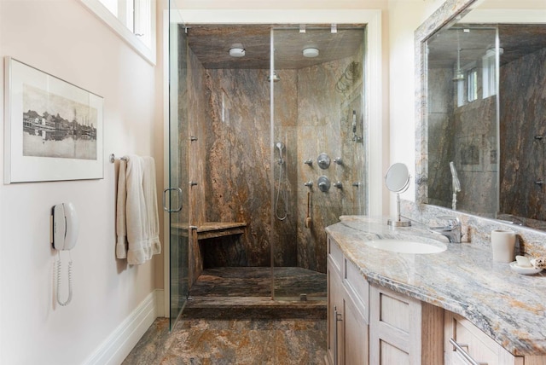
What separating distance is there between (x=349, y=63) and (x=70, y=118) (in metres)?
2.33

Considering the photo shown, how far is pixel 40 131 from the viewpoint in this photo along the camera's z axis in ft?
4.89

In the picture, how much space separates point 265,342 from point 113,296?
3.65 ft

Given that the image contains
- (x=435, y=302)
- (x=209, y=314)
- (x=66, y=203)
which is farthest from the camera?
(x=209, y=314)

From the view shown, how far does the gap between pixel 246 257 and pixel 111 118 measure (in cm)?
265

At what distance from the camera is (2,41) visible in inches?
50.9

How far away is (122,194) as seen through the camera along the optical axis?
222 centimetres

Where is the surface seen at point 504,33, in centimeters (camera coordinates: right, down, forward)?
(100, -64, 148)

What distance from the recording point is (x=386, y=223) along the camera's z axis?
2.31 m

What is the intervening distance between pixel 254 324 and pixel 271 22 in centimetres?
249

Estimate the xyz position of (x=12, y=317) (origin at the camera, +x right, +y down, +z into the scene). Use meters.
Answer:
(-1.02, 0.53, 1.35)

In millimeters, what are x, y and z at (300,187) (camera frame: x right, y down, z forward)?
(276, 47, 3422)

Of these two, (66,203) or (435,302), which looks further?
(66,203)

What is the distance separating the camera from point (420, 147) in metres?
2.25

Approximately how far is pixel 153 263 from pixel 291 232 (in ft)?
4.32

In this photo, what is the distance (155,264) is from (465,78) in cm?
261

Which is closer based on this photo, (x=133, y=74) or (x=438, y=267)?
(x=438, y=267)

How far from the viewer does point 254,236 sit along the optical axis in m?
4.35

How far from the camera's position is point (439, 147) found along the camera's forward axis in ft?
6.79

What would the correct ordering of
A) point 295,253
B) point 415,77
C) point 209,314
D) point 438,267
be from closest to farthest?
point 438,267 < point 415,77 < point 209,314 < point 295,253

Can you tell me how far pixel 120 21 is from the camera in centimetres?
224

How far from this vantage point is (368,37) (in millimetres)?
2896

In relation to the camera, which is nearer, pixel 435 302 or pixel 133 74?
pixel 435 302
